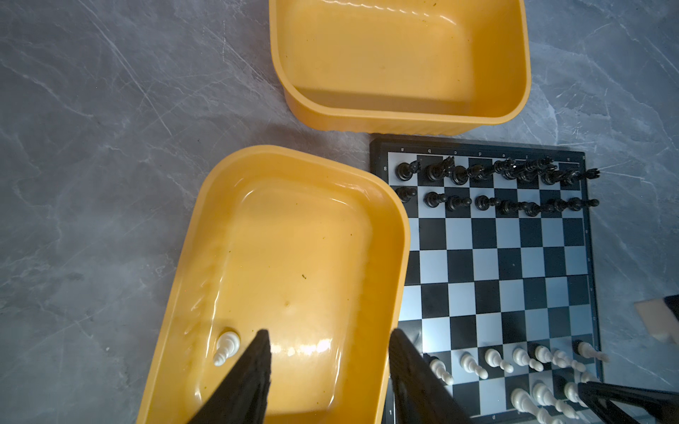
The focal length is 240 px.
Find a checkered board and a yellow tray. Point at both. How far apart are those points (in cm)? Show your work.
Checkered board: pixel (498, 290), depth ≈ 26.2 cm
Yellow tray: pixel (293, 261), depth ≈ 23.6 cm
Gap in the image plane ≈ 22.5 cm
Depth gap = 26.2 − 23.6 = 2.6 cm
Distance = √(gap in the image plane² + depth gap²) = √(22.5² + 2.6²) = 22.6 cm
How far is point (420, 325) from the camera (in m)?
0.242
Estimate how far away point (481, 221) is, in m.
0.265
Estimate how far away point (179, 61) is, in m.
0.234
